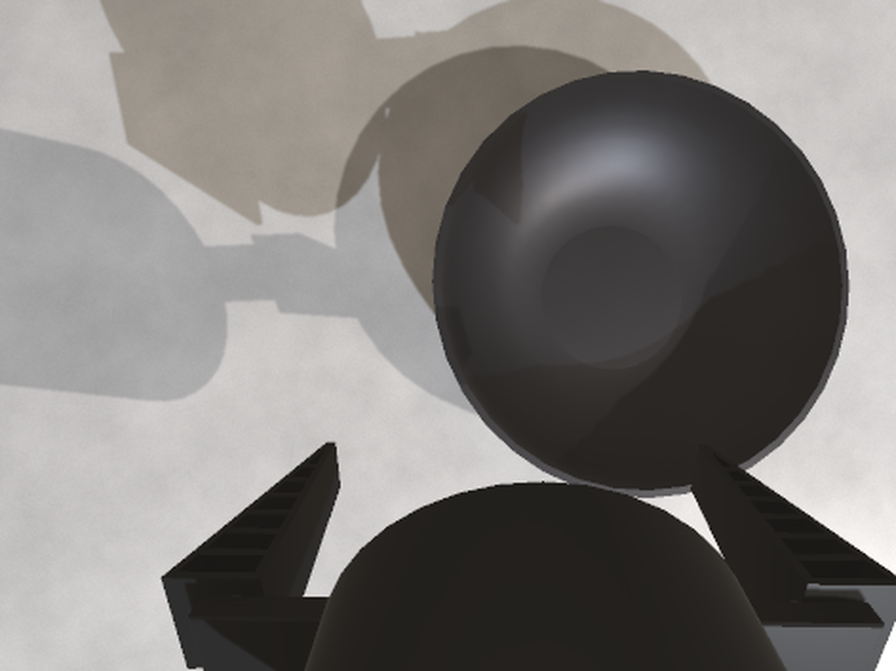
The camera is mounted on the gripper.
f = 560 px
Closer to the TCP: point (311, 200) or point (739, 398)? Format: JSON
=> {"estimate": "point (739, 398)"}
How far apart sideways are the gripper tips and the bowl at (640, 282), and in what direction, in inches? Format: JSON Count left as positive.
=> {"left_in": -2.5}
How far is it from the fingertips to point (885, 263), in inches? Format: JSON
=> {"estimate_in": 9.2}
